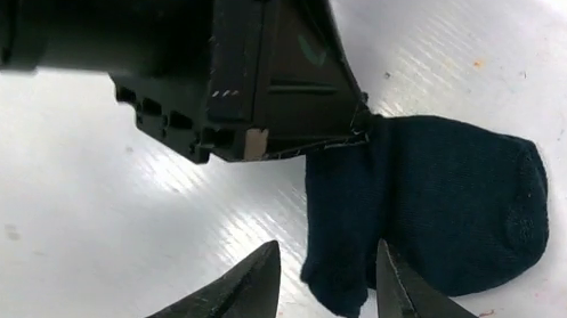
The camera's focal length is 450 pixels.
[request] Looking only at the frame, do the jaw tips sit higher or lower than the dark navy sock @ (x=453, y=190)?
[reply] lower
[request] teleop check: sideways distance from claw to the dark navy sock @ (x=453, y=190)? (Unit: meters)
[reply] right: 0.055 m
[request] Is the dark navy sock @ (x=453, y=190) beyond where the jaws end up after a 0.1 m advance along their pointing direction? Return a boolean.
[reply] false
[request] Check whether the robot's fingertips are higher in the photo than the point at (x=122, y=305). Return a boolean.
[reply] true
